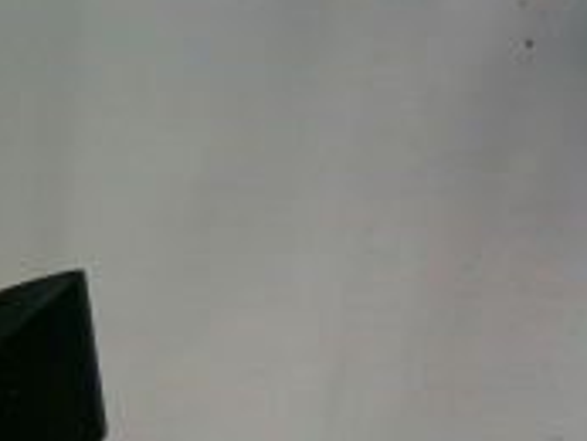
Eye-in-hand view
Question: Report the depth value at the spot at [45, 127]. Answer in centimeters. Format: JSON
Answer: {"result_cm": 25.8}

Question: Distance of the spot at [120, 269] from the lens, in centimeters? Format: JSON
Answer: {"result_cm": 26.6}

Question: What's the distance from my viewpoint to the spot at [371, 103], in centimeters? Format: JSON
Answer: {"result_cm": 24.8}

Question: Depth estimate for the spot at [273, 242], please. Answer in centimeters. Format: JSON
Answer: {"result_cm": 26.0}

Question: Camera distance of the spot at [59, 110], in centimeters? Format: JSON
Answer: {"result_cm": 25.6}

Question: what depth is the spot at [388, 25] at
Answer in centimeters. Format: JSON
Answer: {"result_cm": 24.3}

